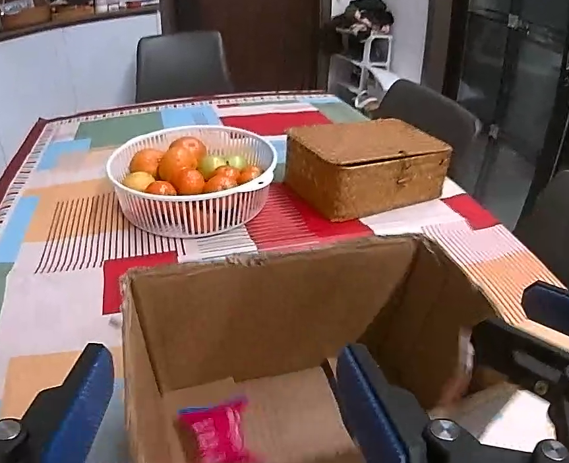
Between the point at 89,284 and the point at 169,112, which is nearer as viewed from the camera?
the point at 89,284

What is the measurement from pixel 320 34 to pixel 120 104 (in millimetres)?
1222

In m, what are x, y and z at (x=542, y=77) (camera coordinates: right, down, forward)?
(1.035, -0.600, 1.278)

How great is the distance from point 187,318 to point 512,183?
1719 mm

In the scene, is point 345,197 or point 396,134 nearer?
point 345,197

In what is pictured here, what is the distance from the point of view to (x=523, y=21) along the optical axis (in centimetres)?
127.3

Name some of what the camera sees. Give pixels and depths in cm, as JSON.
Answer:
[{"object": "cardboard box", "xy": [250, 312], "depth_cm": 30.3}, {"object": "patchwork tablecloth", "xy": [72, 220], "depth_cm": 56.1}]

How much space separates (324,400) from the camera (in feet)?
1.123

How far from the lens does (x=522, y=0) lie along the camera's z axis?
1.240 metres

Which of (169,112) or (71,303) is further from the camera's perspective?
(169,112)

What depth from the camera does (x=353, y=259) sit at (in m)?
0.303

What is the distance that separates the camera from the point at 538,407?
33.9 centimetres

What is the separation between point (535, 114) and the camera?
1.372 m

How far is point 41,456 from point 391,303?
1.046 feet

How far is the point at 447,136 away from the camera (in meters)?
0.809

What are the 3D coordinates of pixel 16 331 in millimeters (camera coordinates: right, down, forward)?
(-298, 112, 374)

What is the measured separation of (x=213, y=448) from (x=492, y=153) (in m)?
1.790

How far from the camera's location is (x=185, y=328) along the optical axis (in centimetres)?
29.4
